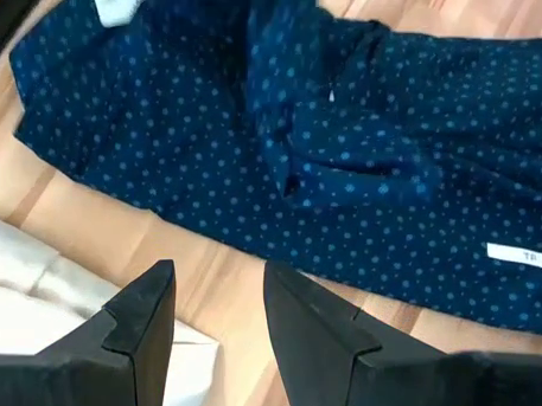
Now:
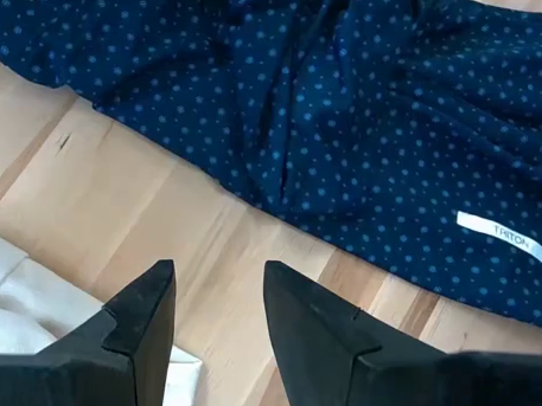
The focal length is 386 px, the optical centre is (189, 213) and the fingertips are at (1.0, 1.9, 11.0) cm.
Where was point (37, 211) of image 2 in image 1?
[65, 214]
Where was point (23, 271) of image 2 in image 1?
[58, 267]
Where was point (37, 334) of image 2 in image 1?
[73, 320]
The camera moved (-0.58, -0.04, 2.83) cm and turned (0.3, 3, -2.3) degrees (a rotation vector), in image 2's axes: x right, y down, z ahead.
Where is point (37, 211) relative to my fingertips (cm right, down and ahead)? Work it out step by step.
Same point in image 1: (65, 214)
Lens distortion: small
Corrected for the turn = (65, 214) rotated by (-0.3, -3, 2.3) degrees = (42, 211)
Parallax in x = 42 − 37 = 5 px, too small to triangulate
Depth by eye ≈ 27.1 cm
Right of the camera = (x − centre x) × depth / focal length = (37 − 189) × 27.1 / 386 = -10.7 cm
Down from the camera = (y − centre y) × depth / focal length = (211 − 213) × 27.1 / 386 = -0.1 cm
Offset = (right, down, depth) − fingertips = (-10.7, -0.1, 27.1) − (1.0, 1.9, 11.0) = (-11.7, -2.0, 16.1) cm
If I closed now, would that point be between the fingertips? no
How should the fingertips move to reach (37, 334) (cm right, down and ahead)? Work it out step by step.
Same point in image 1: (73, 320)
Lens distortion: small
Corrected for the turn = (73, 320) rotated by (-0.3, -3, 2.3) degrees = (46, 319)
Parallax in y = 319 − 334 = -15 px
Pixels from centre = 319 − 213 = 106 px
Depth = (focal length × move down − pixels from centre × move ahead) / parallax = (386 × (-0.04) − 106 × 2.83) / (-15) = (-15.44 − 299.98) / (-15) = -315.42 / (-15) = 21.0 cm
Right of the camera = (x − centre x) × depth / focal length = (37 − 189) × 21.0 / 386 = -8.3 cm
Down from the camera = (y − centre y) × depth / focal length = (334 − 213) × 21.0 / 386 = 6.6 cm
Offset = (right, down, depth) − fingertips = (-8.3, 6.6, 21.0) − (1.0, 1.9, 11.0) = (-9.3, 4.7, 10.0) cm
If I closed now, would that point be between the fingertips? no
